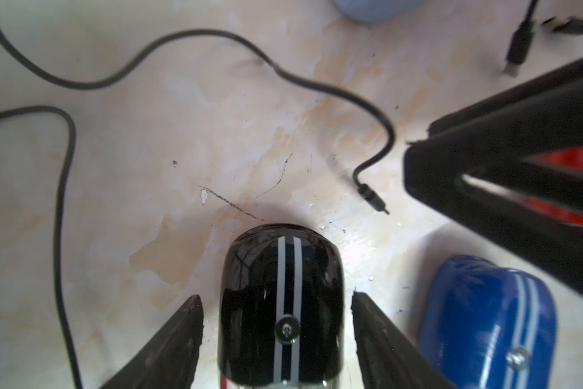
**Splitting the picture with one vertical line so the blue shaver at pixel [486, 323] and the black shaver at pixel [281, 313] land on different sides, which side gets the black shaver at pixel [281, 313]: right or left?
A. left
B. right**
A

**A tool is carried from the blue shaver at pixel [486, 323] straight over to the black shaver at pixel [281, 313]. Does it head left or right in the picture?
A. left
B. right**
A

